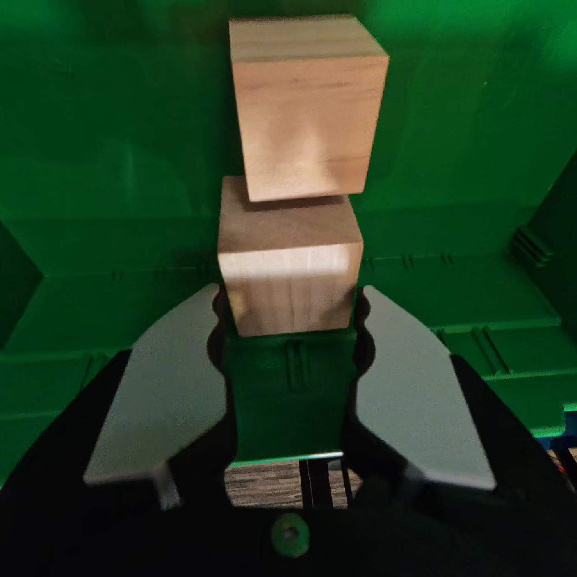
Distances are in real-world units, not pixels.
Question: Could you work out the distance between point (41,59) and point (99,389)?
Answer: roughly 11.0 centimeters

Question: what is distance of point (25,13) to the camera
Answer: roughly 10.5 centimeters

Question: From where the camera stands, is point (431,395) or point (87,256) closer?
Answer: point (431,395)

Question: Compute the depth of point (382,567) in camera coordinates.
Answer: roughly 4.5 centimeters

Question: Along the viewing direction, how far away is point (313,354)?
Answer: roughly 15.4 centimeters

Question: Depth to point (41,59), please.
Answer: roughly 11.4 centimeters

